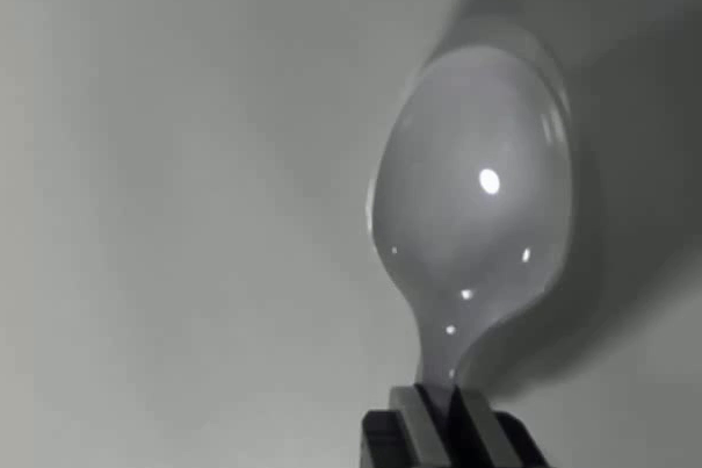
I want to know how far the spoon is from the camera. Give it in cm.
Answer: Approx. 16.0 centimetres.
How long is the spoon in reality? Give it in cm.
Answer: Approx. 6.6 centimetres.
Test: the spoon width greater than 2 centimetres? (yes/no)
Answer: Yes.
